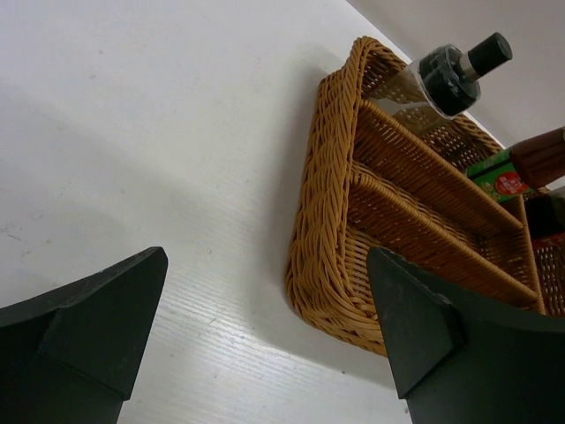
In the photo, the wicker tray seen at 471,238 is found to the right of the gripper.
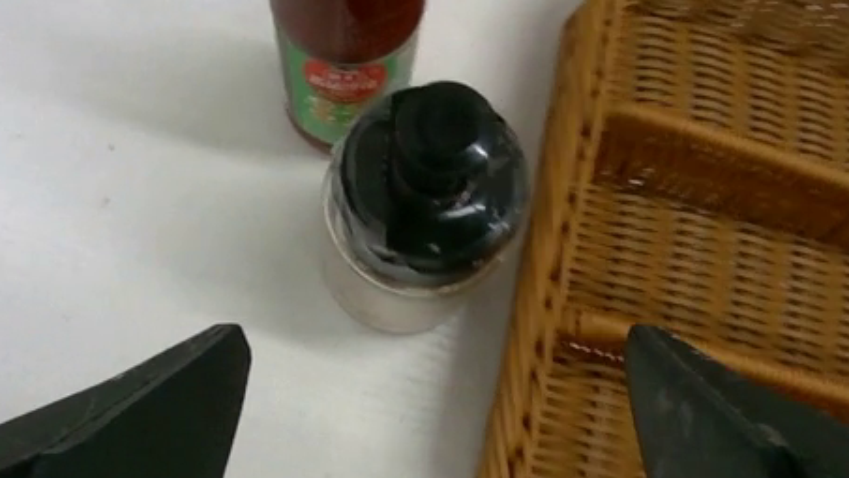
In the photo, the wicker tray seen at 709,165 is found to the right of the gripper.
